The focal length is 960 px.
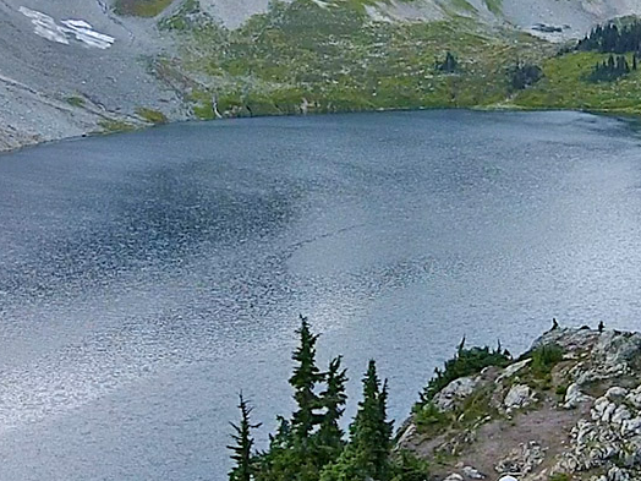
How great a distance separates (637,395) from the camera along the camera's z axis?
42.0 metres

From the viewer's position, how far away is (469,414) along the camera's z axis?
155ft

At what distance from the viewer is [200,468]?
204 feet

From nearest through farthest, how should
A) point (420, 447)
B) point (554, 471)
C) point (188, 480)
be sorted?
1. point (554, 471)
2. point (420, 447)
3. point (188, 480)

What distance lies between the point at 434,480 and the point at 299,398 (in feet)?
51.9

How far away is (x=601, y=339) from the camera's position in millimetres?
52553

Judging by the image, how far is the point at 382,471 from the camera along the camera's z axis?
37884 mm

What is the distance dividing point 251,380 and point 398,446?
2805 centimetres

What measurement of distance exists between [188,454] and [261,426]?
5642 millimetres

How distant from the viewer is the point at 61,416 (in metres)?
71.1

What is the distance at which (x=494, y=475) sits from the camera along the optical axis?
3868 centimetres

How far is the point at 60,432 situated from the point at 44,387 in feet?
27.2

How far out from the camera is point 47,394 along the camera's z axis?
7491cm

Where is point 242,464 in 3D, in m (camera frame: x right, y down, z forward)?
(-3.80, 11.12, 48.22)

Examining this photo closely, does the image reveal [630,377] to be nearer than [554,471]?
No

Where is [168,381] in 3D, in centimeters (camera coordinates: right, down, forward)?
(-1163, 1086, 7533)

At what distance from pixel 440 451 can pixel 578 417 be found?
638cm

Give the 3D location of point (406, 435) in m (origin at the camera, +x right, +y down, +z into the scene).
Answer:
(4.41, 9.89, 48.70)

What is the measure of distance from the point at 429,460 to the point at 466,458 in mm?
1689

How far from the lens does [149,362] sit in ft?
259

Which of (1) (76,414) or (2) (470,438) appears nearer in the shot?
(2) (470,438)

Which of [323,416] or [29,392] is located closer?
[323,416]

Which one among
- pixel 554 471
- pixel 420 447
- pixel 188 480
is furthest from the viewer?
pixel 188 480
